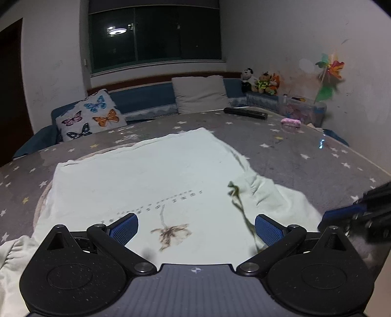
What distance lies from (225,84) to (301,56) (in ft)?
3.086

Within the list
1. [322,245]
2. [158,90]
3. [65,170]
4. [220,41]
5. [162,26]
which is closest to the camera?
[322,245]

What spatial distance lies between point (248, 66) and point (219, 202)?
2424 millimetres

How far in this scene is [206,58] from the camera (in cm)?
247.9

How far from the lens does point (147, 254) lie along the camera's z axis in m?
0.171

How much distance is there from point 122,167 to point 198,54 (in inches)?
108.43

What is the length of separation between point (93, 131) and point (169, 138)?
4.034 feet

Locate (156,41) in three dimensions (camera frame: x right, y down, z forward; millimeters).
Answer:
(-596, -1891, 2103)

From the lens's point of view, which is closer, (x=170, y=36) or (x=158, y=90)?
(x=158, y=90)

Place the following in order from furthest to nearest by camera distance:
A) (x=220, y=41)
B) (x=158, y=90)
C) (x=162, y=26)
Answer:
(x=220, y=41) > (x=162, y=26) > (x=158, y=90)

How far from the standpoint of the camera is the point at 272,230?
11.0 cm

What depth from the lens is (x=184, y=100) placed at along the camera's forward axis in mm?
1757

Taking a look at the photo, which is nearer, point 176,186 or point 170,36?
point 176,186

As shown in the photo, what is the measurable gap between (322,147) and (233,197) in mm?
316

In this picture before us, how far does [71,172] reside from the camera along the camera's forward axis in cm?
32.4

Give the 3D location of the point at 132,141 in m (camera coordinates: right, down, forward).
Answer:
(-0.168, -0.077, 0.449)

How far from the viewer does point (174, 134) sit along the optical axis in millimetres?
456

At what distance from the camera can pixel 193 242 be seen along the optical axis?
0.185 meters

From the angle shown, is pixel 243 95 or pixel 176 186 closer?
pixel 176 186

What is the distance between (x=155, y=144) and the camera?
0.415 m

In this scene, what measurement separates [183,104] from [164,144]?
1.497 meters

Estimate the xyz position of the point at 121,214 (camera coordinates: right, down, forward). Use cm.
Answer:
(-10.2, 5.9, 22.7)

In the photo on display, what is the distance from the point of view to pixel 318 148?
0.379 m
